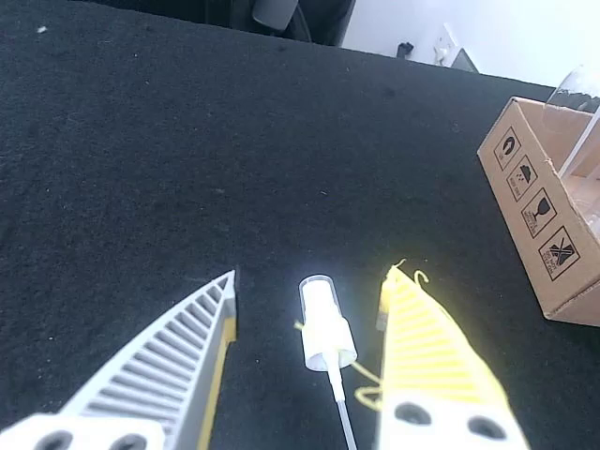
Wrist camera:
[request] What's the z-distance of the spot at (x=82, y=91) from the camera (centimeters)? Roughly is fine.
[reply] 31
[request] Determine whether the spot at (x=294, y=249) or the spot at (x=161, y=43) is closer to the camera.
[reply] spot at (x=294, y=249)
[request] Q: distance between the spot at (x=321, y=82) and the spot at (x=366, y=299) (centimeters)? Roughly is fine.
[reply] 22
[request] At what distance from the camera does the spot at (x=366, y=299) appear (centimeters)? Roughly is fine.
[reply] 23
